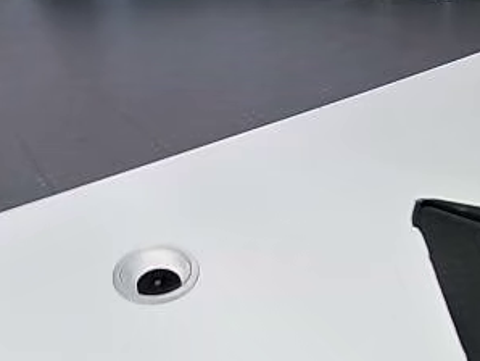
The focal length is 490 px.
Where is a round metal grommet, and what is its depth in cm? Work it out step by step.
Location: (153, 274)
Edge pixels: (113, 275), (197, 275)
Size in pixels = 197 - 113 = 84 px
Actual size: about 6.4 cm
Distance = focal length * actual size / size in pixels = 490 * 6.4 / 84 = 37.3 cm
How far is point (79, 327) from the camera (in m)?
0.325
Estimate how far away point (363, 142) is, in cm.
52.9
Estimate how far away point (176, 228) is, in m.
0.415
